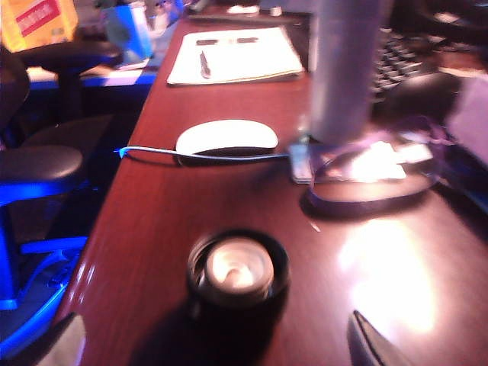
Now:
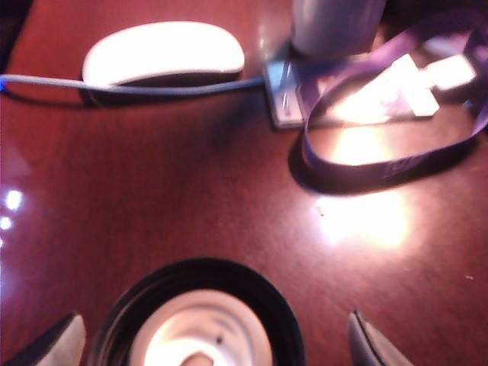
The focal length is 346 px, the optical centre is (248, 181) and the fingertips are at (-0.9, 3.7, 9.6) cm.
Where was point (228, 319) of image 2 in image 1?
[253, 255]
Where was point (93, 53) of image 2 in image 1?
[182, 136]
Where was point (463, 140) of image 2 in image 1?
[416, 193]
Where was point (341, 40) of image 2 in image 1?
[339, 132]
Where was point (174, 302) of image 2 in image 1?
[227, 245]
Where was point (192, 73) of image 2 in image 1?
[242, 149]
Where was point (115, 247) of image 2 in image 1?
[192, 238]
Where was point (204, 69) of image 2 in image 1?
[250, 146]
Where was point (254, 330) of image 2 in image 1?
[265, 259]
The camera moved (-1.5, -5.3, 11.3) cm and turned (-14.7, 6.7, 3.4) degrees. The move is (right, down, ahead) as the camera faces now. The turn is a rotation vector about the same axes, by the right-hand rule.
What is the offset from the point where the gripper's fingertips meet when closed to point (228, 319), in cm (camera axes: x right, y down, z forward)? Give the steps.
In image 1: (253, 255)
Lens distortion: small
With the camera's turn undone = (253, 255) rotated by (14.7, -6.7, -3.4) degrees = (214, 166)
Shift in y = 166 - 319 = -153 px
Pixels from centre = 166 - 181 = -15 px
Depth = (focal length * move down - pixels from centre * move ahead) / shift = (346 * (-5.3) - (-15) * 11.3) / (-153) = (-1833.8 - (-169.5)) / (-153) = -1664.3 / (-153) = 10.9 cm
Right of the camera = (x - centre x) * depth / focal length = (228 - 248) * 10.9 / 346 = -0.6 cm
Down from the camera = (y - centre y) * depth / focal length = (319 - 181) * 10.9 / 346 = 4.3 cm
From the fingertips = (right, down, depth) - fingertips = (-0.6, 4.3, 10.9) - (-0.9, 3.7, 9.6) = (0.3, 0.6, 1.3) cm
If I closed now, would that point be between the fingertips? maybe
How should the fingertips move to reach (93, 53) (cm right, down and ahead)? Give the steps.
In image 1: (182, 136)
Lens distortion: small
With the camera's turn undone = (182, 136) rotated by (14.7, -6.7, -3.4) degrees = (127, 43)
Shift in x = 127 - 93 = 34 px
Pixels from centre = 127 - 248 = -121 px
Depth = (focal length * move right - pixels from centre * move ahead) / shift = (346 * (-1.5) - (-121) * 11.3) / 34 = (-519 - (-1367.3)) / 34 = 848.3 / 34 = 24.9 cm
Right of the camera = (x - centre x) * depth / focal length = (93 - 248) * 24.9 / 346 = -11.2 cm
Down from the camera = (y - centre y) * depth / focal length = (53 - 181) * 24.9 / 346 = -9.2 cm
From the fingertips = (right, down, depth) - fingertips = (-11.2, -9.2, 24.9) - (-0.9, 3.7, 9.6) = (-10.3, -12.9, 15.3) cm
If I closed now, would that point be between the fingertips? no
